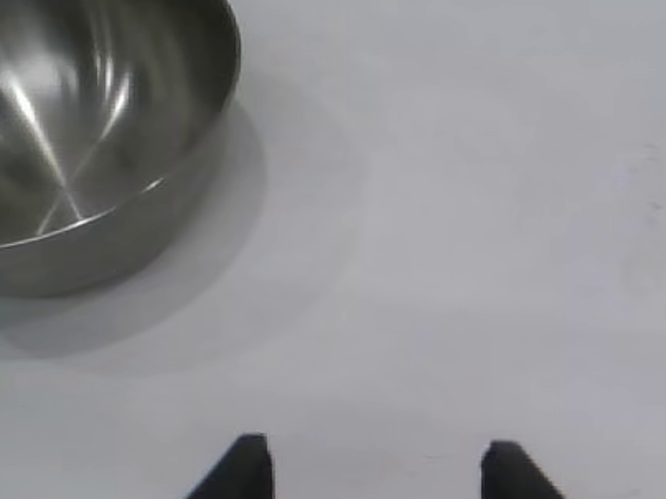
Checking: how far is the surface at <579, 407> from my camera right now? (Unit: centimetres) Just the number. 28.0
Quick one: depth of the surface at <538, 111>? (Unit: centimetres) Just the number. 36.6
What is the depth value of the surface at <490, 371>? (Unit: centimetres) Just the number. 29.0
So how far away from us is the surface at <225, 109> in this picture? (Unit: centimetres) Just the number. 28.3
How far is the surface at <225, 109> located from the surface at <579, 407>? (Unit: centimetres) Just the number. 15.5
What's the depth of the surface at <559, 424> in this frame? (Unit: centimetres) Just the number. 27.7
